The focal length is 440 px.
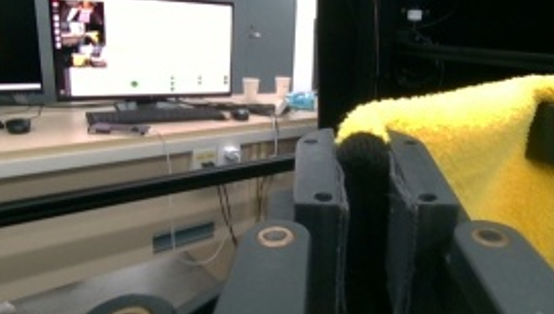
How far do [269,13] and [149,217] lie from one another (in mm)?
3743

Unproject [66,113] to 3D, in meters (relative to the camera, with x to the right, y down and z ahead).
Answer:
(-0.683, -0.144, 1.483)

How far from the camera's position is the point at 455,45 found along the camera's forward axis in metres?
1.215

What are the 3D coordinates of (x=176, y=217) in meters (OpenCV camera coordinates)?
(-0.316, 0.190, 1.437)

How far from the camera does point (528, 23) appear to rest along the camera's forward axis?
1.033 m

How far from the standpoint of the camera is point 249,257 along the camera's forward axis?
6.6cm

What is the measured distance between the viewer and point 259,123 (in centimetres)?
151.1

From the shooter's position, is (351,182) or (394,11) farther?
(394,11)

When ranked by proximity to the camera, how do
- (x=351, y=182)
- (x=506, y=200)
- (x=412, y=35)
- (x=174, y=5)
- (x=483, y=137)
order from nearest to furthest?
(x=351, y=182), (x=483, y=137), (x=506, y=200), (x=412, y=35), (x=174, y=5)

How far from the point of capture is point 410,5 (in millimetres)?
1260

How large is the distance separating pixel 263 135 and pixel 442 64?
62.9 cm

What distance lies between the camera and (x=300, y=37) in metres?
4.948

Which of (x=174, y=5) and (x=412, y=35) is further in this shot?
(x=174, y=5)

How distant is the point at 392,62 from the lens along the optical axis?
4.309 feet

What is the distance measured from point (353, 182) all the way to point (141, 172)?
4.183ft

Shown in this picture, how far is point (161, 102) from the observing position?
65.15 inches

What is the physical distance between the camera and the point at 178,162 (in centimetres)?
134.9

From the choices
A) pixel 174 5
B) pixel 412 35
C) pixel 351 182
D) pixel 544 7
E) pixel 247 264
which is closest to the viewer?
pixel 247 264

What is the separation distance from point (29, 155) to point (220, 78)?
2.515 ft

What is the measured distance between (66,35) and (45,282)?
75.4cm

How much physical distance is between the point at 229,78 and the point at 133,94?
0.361 meters

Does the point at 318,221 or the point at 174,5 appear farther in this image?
the point at 174,5

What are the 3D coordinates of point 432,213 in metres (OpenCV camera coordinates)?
(0.025, 0.009, 0.070)
